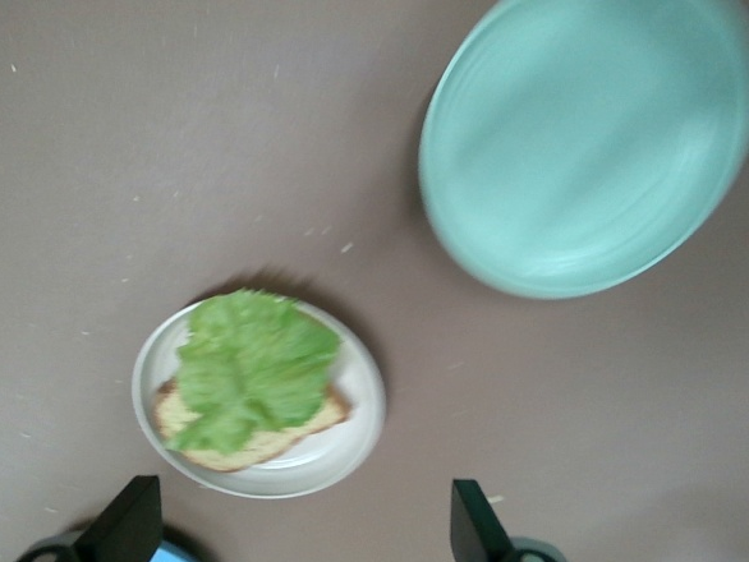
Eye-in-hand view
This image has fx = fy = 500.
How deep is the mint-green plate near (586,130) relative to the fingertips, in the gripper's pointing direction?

The mint-green plate near (586,130): 0.176 metres.

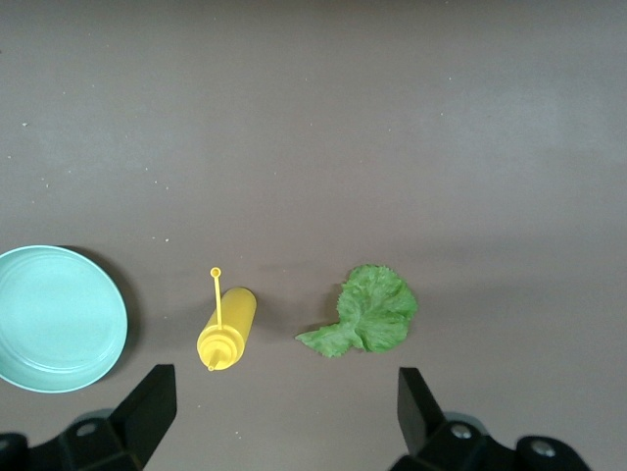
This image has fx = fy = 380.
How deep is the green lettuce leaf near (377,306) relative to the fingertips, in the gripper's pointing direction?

The green lettuce leaf near (377,306): 0.352 metres.

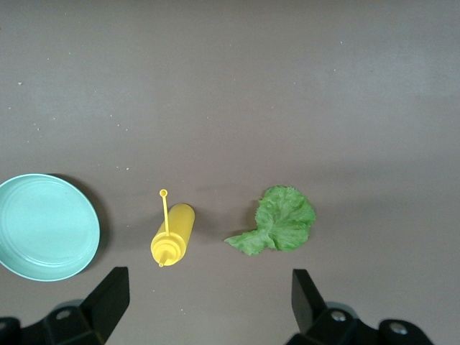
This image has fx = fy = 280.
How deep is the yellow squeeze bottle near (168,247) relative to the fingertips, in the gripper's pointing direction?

The yellow squeeze bottle near (168,247): 0.195 metres.

